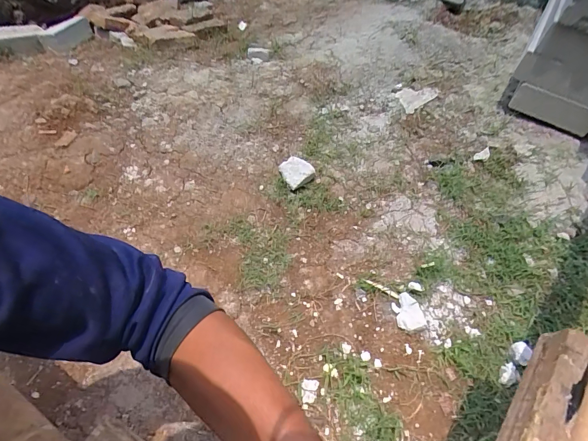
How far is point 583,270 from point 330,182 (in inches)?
21.35

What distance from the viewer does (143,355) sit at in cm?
31.0

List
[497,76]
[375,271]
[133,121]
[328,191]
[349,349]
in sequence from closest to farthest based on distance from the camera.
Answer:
1. [349,349]
2. [375,271]
3. [328,191]
4. [133,121]
5. [497,76]

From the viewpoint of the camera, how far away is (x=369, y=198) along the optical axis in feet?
2.819

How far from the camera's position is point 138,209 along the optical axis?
31.67 inches

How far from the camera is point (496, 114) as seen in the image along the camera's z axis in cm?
99.6

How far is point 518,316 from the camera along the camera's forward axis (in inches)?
27.48

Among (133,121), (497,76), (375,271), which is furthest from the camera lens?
(497,76)

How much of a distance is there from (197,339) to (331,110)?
84.5cm

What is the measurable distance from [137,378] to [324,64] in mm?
988

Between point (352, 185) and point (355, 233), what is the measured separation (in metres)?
0.132

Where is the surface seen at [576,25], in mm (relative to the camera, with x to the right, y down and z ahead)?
(601, -413, 784)

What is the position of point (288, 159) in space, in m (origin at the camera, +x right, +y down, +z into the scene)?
(-0.012, -0.147, 0.889)

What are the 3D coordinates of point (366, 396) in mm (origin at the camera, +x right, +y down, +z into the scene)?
(125, 305, 638)

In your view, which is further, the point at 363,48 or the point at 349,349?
the point at 363,48

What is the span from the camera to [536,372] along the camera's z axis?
1.406 feet

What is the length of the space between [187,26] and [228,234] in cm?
95.6

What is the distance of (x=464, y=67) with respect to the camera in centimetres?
114.3

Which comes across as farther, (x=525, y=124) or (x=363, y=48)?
(x=363, y=48)

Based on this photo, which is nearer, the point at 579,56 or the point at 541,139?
the point at 579,56

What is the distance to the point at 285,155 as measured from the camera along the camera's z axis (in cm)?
91.6

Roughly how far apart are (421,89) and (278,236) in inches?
24.25

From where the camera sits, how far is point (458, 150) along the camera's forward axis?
94.5 centimetres
